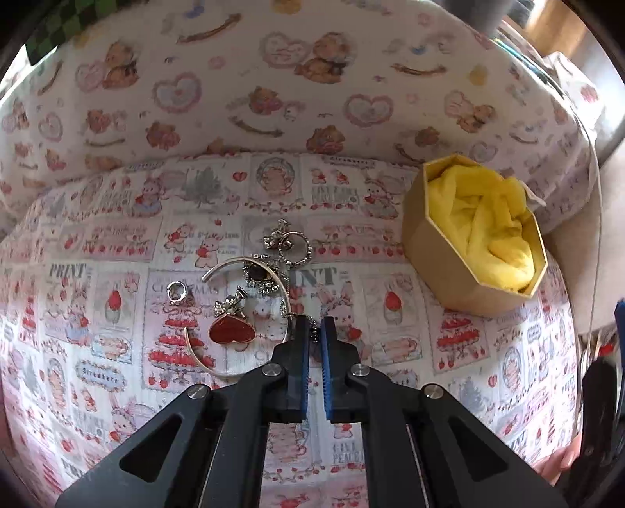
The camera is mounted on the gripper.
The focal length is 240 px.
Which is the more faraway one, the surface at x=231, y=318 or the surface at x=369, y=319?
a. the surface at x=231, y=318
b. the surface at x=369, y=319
b
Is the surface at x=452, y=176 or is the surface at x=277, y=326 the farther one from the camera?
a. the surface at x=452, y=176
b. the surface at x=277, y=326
a
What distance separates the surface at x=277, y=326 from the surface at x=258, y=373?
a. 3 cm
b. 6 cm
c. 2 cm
b
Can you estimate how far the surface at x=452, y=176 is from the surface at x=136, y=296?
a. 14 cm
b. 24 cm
b
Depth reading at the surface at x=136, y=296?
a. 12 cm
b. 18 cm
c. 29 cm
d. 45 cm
a
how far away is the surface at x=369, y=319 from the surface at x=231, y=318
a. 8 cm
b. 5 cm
a
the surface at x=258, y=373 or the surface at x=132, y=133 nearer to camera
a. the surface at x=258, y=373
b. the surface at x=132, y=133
a
